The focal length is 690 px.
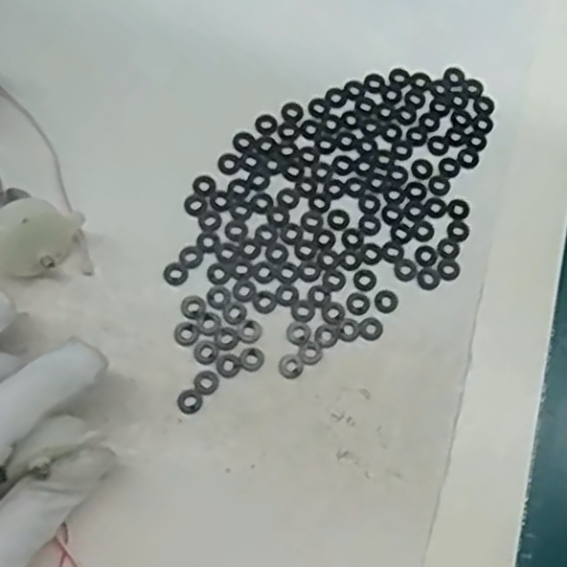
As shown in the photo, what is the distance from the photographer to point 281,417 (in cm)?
29.8

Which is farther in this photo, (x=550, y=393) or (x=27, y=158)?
(x=27, y=158)

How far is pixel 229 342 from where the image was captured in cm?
30.8

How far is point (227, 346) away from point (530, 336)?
137mm

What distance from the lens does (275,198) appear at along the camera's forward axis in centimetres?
32.7

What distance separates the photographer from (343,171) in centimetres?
33.2

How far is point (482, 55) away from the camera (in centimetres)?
35.4

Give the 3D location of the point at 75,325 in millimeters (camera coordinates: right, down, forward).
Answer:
(-89, 19, 313)

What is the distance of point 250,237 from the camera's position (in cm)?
32.3

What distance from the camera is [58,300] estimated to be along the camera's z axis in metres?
0.316

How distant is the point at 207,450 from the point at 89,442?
0.049 metres

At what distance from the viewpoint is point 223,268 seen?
318mm

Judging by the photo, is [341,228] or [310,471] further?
[341,228]

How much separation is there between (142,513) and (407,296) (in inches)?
5.78

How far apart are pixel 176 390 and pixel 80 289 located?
0.208 ft

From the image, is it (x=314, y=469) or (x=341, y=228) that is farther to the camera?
(x=341, y=228)

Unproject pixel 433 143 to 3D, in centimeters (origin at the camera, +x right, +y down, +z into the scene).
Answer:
(7.4, -6.8, 33.5)

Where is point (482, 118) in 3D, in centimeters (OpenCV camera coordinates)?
(9.9, -8.1, 33.8)

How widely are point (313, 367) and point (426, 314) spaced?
0.187 ft

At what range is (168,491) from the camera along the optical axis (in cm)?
28.9

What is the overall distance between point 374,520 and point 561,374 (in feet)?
0.352
